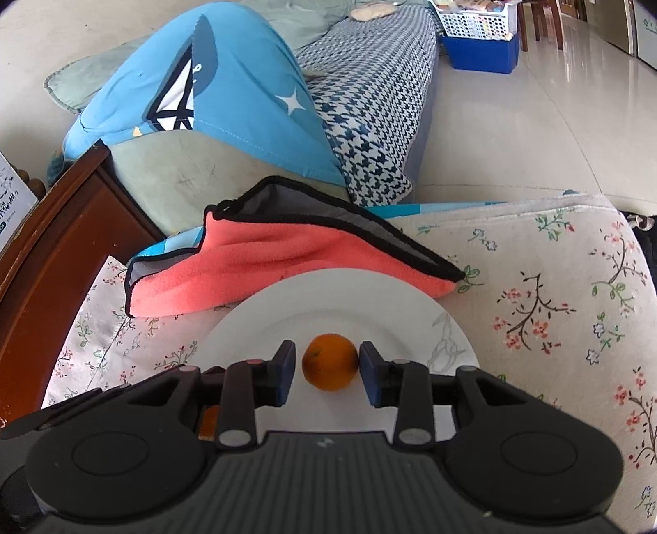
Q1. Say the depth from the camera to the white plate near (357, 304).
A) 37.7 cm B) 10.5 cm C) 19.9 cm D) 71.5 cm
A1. C) 19.9 cm

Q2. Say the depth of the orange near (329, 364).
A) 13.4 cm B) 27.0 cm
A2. A) 13.4 cm

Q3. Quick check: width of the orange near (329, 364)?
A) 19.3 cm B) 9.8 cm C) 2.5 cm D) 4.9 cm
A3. C) 2.5 cm

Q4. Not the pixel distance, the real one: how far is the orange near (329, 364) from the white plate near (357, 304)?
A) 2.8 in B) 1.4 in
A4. A) 2.8 in

